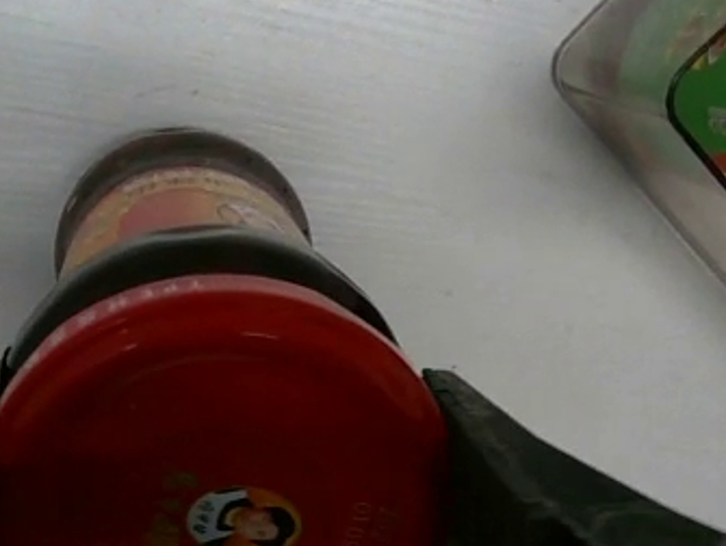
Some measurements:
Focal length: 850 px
[request] What depth would a depth sensor at the camera report for the point seen at (646, 87), in inches? Return JSON.
[reply] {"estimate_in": 8.0}
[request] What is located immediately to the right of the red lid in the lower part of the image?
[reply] A dark gripper finger is immediately to the right of the red lid.
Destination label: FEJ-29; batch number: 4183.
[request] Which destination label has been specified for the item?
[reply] The specified destination label is FEJ-29.
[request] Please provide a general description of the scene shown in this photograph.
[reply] A jar with a red lid and a printed label is seen from close range above a white surface, with dark gripper parts beside it. A transparent plastic object with a green area is partly visible in the upper right corner.
[request] Looking at this photo, what's the depth of pixel (317, 542), in inches? Return JSON.
[reply] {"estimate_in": 4.4}
[request] Give me the depth of the jar seen at (213, 521). I need it in inches. Return JSON.
[reply] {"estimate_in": 4.3}
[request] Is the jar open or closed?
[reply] The jar is closed.
